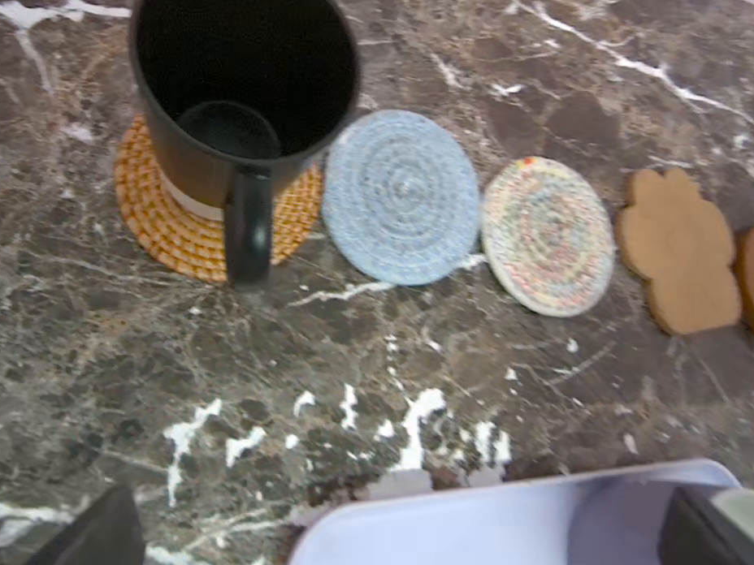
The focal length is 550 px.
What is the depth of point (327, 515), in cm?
25.6
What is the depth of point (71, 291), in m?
0.258
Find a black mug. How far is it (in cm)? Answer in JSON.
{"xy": [244, 92], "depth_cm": 28.0}
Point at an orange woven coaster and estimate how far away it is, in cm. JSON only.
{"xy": [159, 219], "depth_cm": 27.8}
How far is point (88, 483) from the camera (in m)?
0.238
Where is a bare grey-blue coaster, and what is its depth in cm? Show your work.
Location: (401, 206)
Edge pixels: (400, 109), (400, 285)
Size in the image = 285 - 109 = 176 px
Actual size ≈ 10.6 cm
Depth = focal length · actual size / size in the image = 550 · 10.6 / 176 = 33.1 cm
